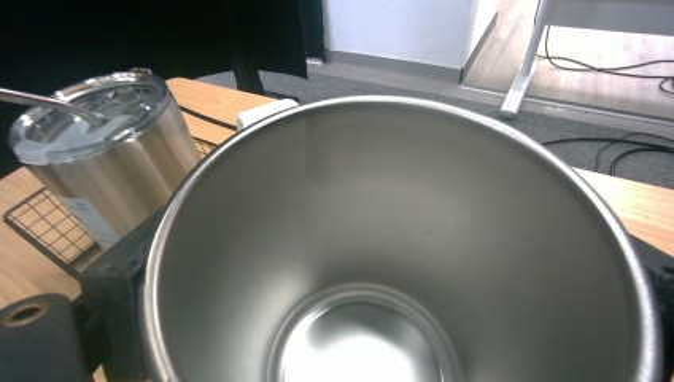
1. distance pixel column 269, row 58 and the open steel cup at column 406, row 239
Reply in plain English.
Measured in 3D, the distance from pixel column 269, row 58 to the open steel cup at column 406, row 239 is 147.4 cm.
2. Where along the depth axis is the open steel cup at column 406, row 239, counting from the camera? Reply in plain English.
From the viewpoint of this photo, the open steel cup at column 406, row 239 is 11.3 cm away.
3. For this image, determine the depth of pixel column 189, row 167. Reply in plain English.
The distance from the camera to pixel column 189, row 167 is 22.1 cm.
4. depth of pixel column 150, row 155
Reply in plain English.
From the lens, pixel column 150, row 155 is about 19.4 cm away.
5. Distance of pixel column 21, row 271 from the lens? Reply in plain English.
From the look of it, pixel column 21, row 271 is 33.3 cm from the camera.
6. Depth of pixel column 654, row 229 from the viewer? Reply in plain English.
The image puts pixel column 654, row 229 at a depth of 29.8 cm.
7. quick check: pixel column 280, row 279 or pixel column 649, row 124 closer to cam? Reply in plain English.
Pixel column 280, row 279 and pixel column 649, row 124 differ in depth, and the closer of them is pixel column 280, row 279.
